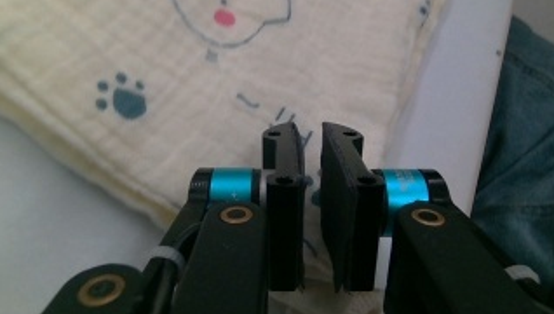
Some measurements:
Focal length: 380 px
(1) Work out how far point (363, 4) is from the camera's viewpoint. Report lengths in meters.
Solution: 0.167 meters.
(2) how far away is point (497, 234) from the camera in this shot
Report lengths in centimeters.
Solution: 24.9 centimeters.
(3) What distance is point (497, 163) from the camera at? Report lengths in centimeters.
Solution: 27.9 centimeters.
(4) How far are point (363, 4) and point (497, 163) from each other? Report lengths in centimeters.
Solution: 18.1 centimeters.
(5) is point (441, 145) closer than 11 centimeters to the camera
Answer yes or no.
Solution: No.
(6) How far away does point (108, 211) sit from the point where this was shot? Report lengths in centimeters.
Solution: 10.5 centimeters.
